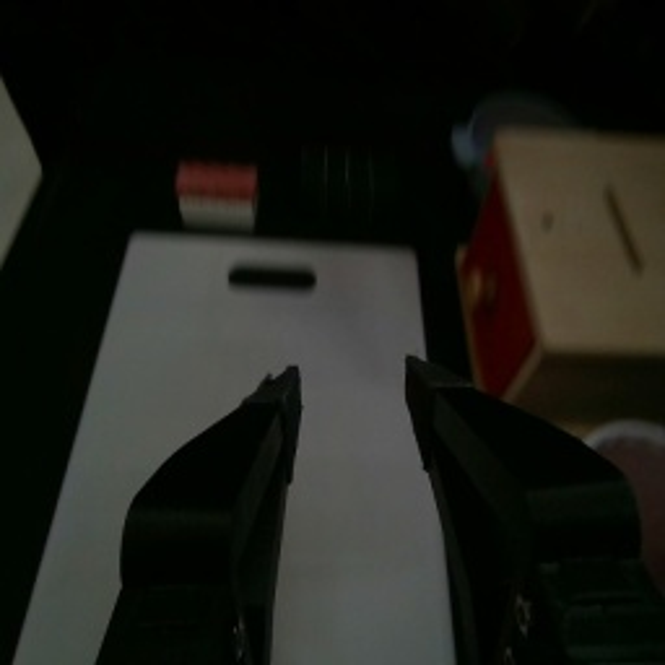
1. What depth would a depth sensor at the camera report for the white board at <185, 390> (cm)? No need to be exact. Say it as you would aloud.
Thirty-three centimetres.
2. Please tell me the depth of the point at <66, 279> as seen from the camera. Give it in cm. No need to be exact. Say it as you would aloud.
Thirty-six centimetres.
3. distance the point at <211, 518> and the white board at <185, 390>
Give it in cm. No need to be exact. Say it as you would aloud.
Twenty-seven centimetres.
